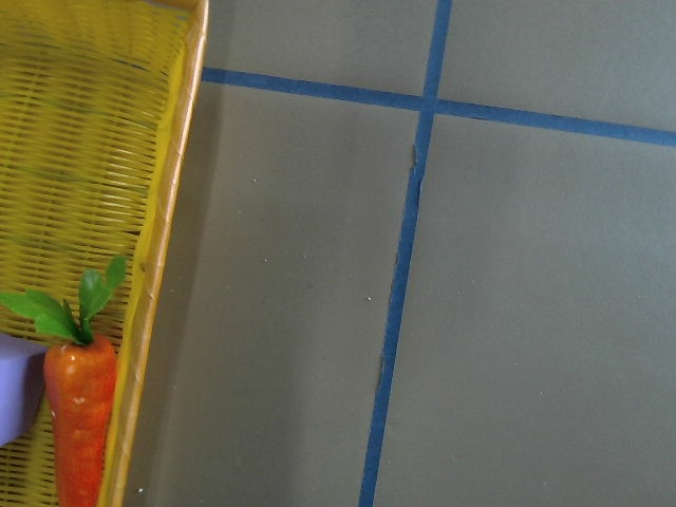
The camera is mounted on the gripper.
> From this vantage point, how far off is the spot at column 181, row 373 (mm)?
346 millimetres
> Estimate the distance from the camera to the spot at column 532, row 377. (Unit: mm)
340 millimetres
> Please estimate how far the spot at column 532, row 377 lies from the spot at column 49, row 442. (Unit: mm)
338 millimetres
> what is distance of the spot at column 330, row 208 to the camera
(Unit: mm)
342 millimetres
